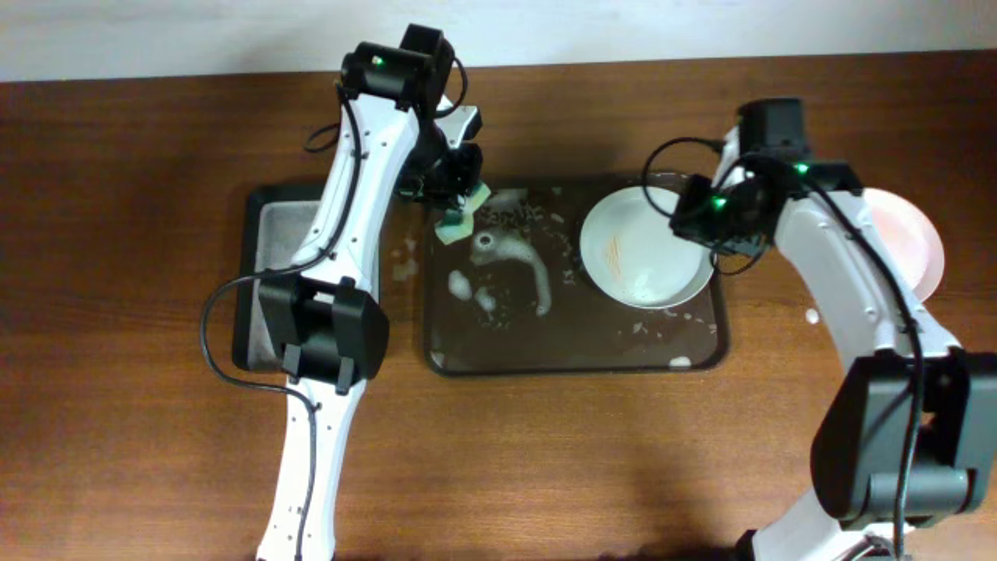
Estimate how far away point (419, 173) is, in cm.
77.9
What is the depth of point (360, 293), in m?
0.585
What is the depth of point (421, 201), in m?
0.828
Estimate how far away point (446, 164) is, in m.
0.786
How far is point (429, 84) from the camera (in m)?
0.658
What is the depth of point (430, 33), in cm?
73.7
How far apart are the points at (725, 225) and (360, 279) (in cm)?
38.9
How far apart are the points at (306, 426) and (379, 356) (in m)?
0.092
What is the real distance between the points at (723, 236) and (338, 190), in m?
0.413
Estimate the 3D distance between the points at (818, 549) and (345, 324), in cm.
42.5
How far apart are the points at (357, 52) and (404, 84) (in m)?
0.057
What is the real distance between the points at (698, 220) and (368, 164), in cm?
37.0
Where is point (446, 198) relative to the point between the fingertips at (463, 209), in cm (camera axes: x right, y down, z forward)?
-1.6, -0.4, -8.3
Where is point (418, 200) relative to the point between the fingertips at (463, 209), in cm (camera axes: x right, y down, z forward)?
-4.9, -0.3, -7.5
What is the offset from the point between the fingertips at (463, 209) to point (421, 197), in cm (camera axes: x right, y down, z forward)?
-4.4, -0.6, -8.4
